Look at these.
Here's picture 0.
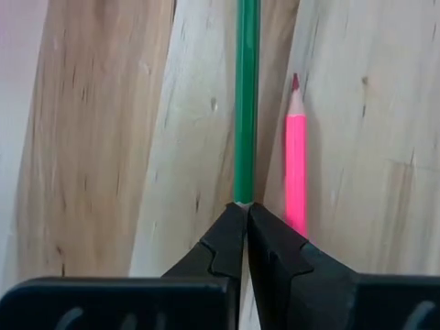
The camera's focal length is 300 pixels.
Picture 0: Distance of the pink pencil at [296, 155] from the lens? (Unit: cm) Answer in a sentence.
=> The pink pencil at [296, 155] has a depth from the camera of 11 cm.
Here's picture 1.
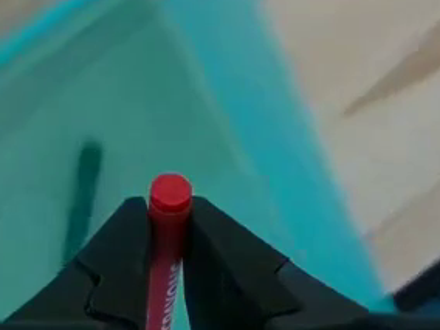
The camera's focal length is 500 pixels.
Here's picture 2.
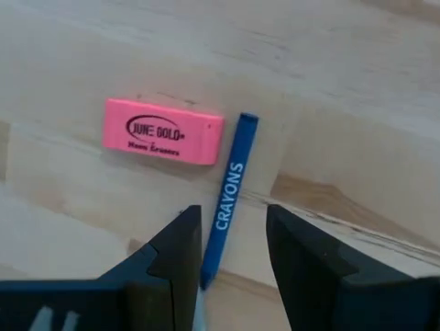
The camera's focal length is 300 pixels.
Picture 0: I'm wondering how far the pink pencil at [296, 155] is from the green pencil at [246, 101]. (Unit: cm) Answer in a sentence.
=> Taking depth into account, the green pencil at [246, 101] and the pink pencil at [296, 155] are 3 cm apart.
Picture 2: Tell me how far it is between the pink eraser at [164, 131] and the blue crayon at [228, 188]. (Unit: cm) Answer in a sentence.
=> The vector from the pink eraser at [164, 131] to the blue crayon at [228, 188] has a length of 4 cm.
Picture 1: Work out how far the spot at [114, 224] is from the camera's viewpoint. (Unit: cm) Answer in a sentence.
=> The distance from the camera to the spot at [114, 224] is 9 cm.
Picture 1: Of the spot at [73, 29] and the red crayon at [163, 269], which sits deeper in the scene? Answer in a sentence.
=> Of the spot at [73, 29] and the red crayon at [163, 269], the more remote from the camera is the spot at [73, 29].
